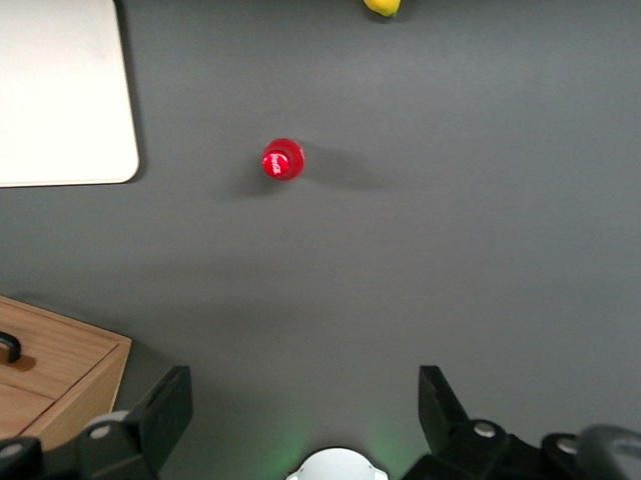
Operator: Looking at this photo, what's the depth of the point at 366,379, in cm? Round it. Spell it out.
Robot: sixty-five centimetres
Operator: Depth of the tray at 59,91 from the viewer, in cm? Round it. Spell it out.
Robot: fifty-four centimetres
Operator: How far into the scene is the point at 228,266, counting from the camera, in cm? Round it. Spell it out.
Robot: sixty-one centimetres
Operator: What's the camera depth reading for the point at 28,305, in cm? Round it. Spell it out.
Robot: sixty centimetres
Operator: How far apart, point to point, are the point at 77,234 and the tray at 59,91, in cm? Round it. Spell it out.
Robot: twenty-one centimetres
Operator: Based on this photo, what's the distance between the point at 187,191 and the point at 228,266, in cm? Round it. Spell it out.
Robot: thirteen centimetres
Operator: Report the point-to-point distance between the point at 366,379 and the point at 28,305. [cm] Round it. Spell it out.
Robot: fifty-six centimetres
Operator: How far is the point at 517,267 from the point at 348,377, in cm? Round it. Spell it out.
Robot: thirty-three centimetres
